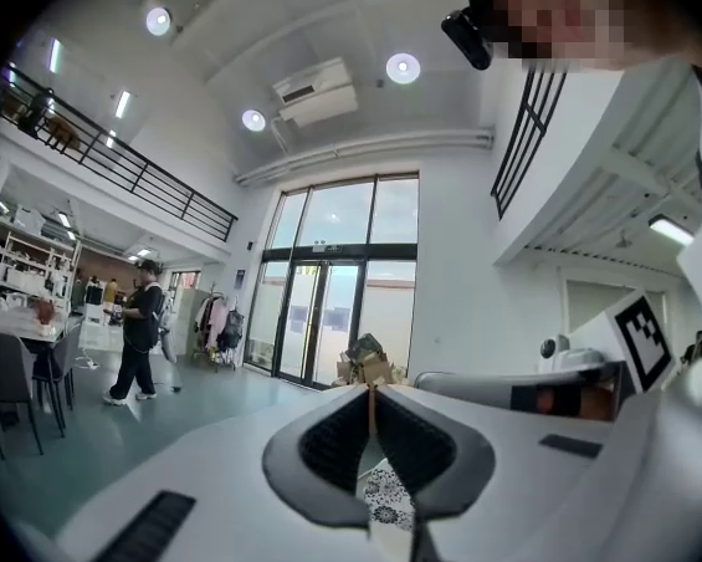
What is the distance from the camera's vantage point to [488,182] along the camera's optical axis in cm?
262.4

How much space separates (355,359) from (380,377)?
0.410m

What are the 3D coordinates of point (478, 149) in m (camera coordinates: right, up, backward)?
(2.410, 2.600, -2.776)

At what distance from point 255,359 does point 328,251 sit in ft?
9.345

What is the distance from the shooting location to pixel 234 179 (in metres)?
4.438

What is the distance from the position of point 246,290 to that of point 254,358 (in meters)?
1.522

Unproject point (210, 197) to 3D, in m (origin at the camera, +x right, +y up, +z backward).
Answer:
(-3.504, 2.122, -3.946)

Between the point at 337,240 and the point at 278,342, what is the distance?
2350mm

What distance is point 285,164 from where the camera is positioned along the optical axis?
409.6cm

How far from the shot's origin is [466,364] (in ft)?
6.996

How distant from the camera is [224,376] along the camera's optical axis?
2850 mm

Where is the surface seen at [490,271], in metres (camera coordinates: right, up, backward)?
(2.015, 0.163, -2.323)

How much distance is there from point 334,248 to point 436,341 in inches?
96.70

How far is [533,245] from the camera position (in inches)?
79.11

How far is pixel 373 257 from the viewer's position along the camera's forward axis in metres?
3.318

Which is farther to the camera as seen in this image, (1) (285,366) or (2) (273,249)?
(2) (273,249)

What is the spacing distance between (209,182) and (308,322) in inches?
167.72

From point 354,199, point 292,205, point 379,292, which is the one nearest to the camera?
point 379,292

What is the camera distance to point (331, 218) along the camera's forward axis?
3.966 m

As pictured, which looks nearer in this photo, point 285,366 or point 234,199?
point 285,366

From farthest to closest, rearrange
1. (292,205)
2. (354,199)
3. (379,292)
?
(292,205) > (354,199) > (379,292)

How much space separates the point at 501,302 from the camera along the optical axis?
2162mm

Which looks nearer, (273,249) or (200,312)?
(200,312)
